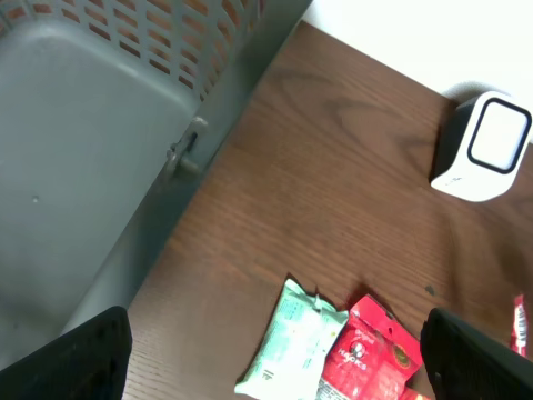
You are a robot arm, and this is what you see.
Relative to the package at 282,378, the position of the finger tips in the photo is higher.
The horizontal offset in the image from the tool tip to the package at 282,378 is 0.010 m to the right.
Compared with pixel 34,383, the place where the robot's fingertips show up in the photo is higher.
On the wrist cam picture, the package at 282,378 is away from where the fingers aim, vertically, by 0.264 m down.
